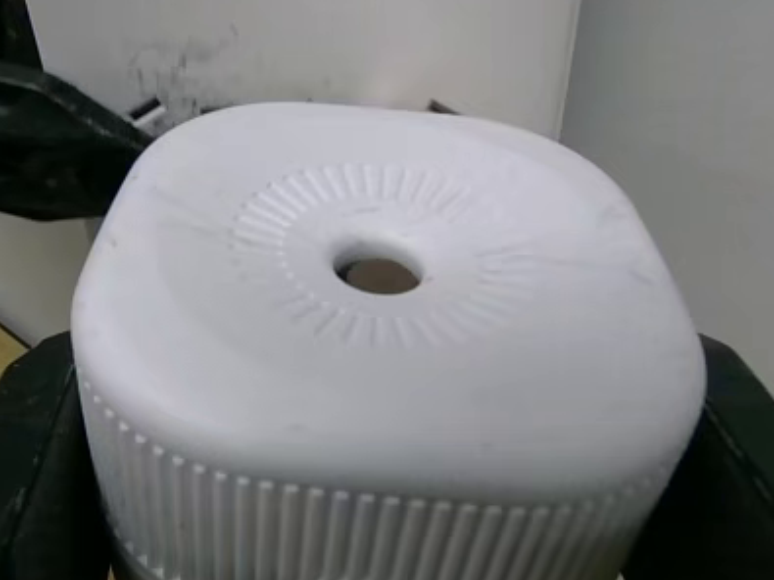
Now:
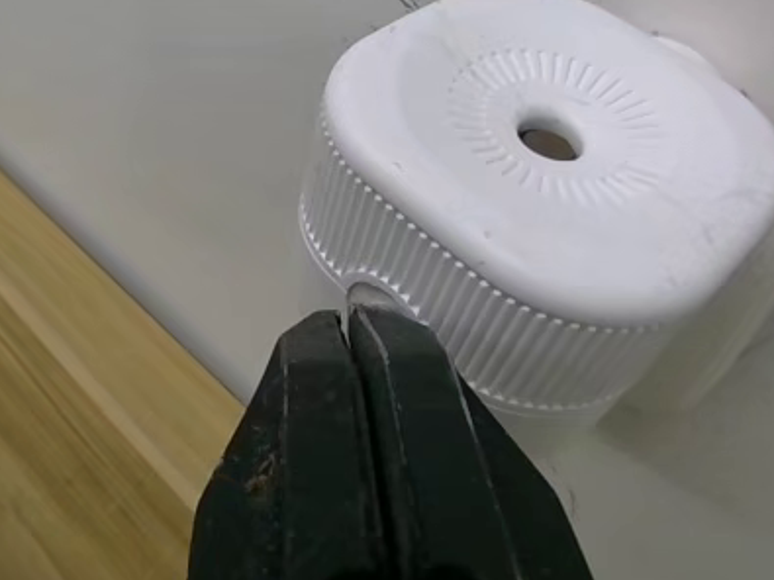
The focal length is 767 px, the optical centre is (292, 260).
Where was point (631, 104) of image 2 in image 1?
moved
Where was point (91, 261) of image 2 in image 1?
out of view
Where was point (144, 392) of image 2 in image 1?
out of view
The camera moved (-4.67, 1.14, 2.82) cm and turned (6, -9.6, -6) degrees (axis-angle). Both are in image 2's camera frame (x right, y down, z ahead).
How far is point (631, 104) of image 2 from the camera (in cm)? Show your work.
Match in image 1: it moved, so can't triangulate
Depth ≈ 10.8 cm
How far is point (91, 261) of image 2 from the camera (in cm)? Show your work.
Match in image 1: out of view, so can't triangulate
Depth ≈ 43.5 cm
